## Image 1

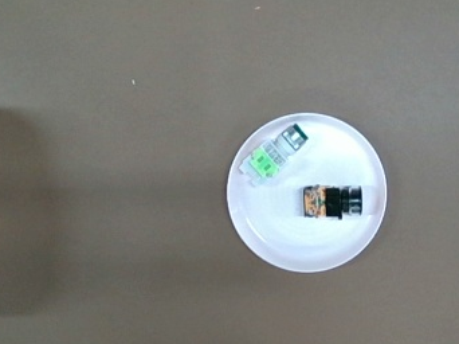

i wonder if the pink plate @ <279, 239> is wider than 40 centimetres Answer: no
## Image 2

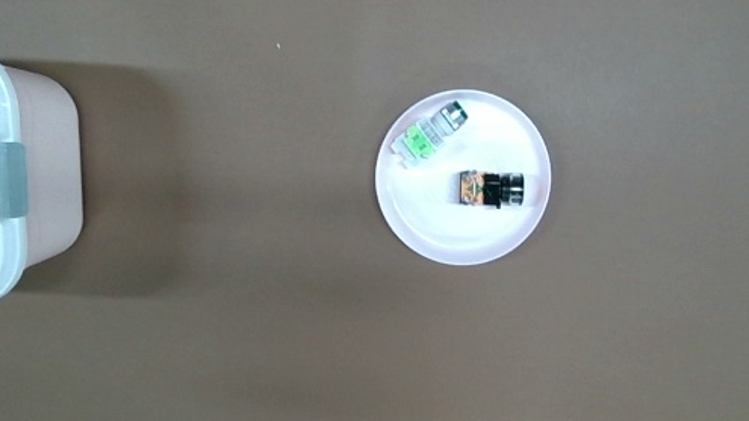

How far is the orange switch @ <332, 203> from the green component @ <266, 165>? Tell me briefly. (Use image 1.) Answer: Somewhere around 8.5 centimetres.
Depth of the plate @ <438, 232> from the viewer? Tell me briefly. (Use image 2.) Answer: The camera is 64.3 centimetres from the plate @ <438, 232>.
